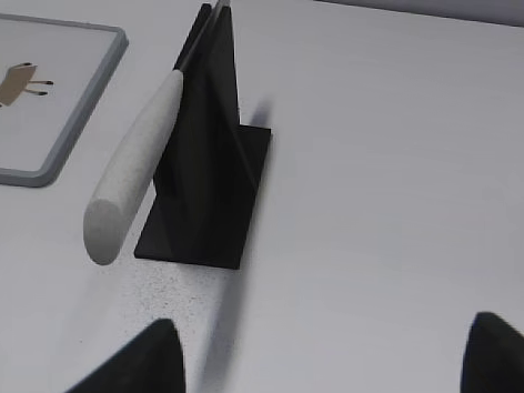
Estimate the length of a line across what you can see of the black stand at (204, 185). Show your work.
True size ≈ 17.2 cm
Edges: (187, 262), (234, 51)
Apparent size = √((234 - 187)² + (262 - 51)²) = 216 px
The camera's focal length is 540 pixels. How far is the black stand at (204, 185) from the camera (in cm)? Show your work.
Distance from the camera = focal length × true size / apparent size = 540 × 17.2 / 216 = 43.0 cm
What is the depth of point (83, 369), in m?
0.355
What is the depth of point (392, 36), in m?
0.610
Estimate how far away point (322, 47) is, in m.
0.588
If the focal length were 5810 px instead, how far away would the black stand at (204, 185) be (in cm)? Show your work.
Distance from the camera = focal length × true size / apparent size = 5810 × 17.2 / 216 = 462.6 cm
